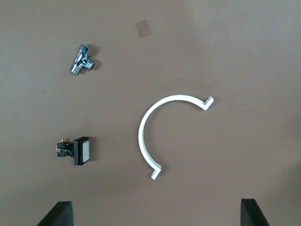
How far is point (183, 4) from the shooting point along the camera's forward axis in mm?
535

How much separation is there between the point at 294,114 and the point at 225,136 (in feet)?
0.478

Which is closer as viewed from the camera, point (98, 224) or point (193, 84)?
point (193, 84)

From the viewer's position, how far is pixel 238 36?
21.06 inches

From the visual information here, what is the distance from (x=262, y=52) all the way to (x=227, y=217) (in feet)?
1.133

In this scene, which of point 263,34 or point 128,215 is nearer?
point 263,34

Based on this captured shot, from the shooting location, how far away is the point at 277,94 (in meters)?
0.545

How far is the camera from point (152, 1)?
53.8 centimetres

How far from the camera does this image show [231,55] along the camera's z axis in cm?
54.1

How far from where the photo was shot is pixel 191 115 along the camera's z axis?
56.4cm

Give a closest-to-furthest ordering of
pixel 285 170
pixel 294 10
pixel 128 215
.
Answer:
pixel 294 10 → pixel 285 170 → pixel 128 215

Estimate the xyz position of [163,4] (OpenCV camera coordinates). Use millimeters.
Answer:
(26, -209, 538)

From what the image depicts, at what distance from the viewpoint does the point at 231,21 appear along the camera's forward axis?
532 mm

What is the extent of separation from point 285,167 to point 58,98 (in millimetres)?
479

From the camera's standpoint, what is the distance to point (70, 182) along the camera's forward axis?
0.603 metres

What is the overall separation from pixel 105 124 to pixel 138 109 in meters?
0.073

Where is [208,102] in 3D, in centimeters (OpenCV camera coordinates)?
(11.3, -2.1, 54.5)

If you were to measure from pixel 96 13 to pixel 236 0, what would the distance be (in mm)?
273

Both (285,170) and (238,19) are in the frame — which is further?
(285,170)

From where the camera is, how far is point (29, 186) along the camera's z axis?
61.1 centimetres

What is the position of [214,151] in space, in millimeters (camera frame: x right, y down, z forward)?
(130, 77, 571)

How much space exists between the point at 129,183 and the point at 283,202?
1.058ft

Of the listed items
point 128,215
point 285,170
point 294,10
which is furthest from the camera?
point 128,215
